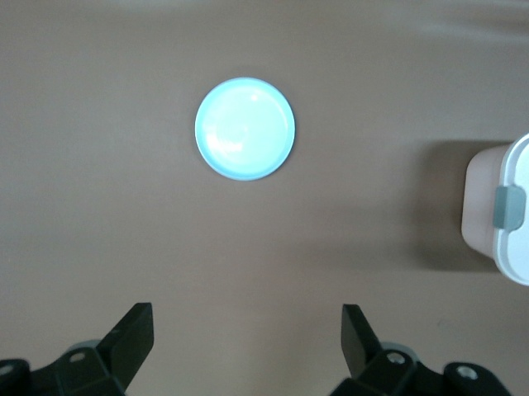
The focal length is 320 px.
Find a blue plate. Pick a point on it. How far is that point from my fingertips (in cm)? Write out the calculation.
Where the fingertips would meet: at (247, 322), depth ≈ 16.4 cm
Blue plate: at (245, 127), depth ≈ 60.5 cm
Forward = object depth − fingertip depth = 60.5 − 16.4 = 44.1 cm
Right of the fingertips ≈ -3.1 cm
Down from the fingertips ≈ -20.2 cm
Total distance = √(forward² + right² + down²) = √(44.1² + (-3.1)² + (-20.2)²) = 48.6 cm
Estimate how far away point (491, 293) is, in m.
0.637
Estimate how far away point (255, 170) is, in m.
0.612
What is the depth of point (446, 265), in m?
0.632
